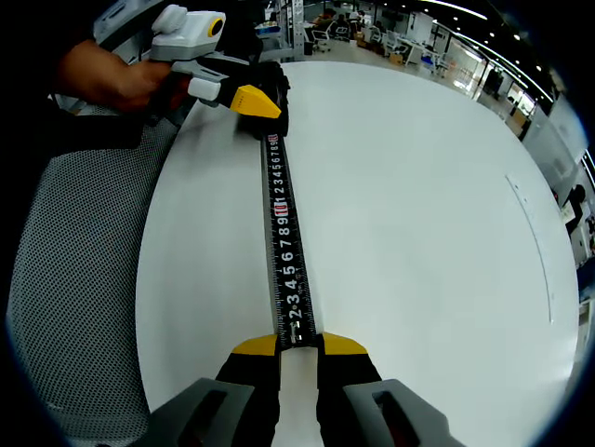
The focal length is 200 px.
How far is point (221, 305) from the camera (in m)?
0.14
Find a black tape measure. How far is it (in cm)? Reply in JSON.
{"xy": [296, 328], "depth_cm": 10.7}
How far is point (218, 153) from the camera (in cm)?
20.4
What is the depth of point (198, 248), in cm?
15.6
